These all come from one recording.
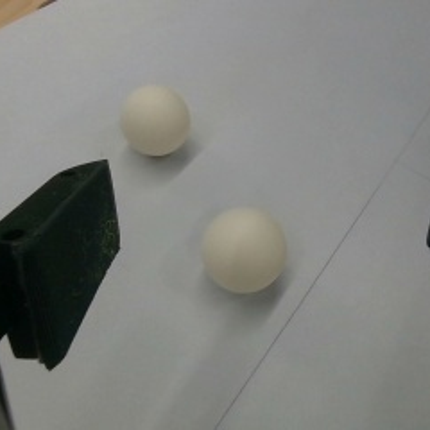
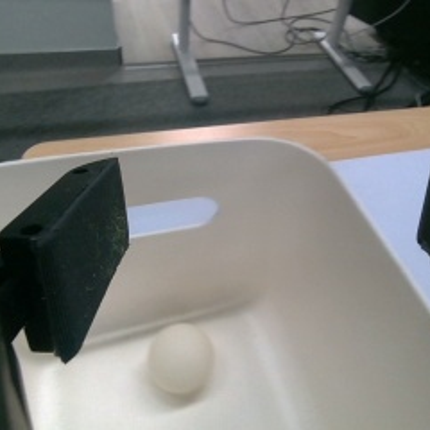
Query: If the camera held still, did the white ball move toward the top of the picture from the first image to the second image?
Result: no
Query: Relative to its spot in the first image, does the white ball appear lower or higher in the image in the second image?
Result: lower
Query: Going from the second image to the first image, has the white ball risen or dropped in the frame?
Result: risen
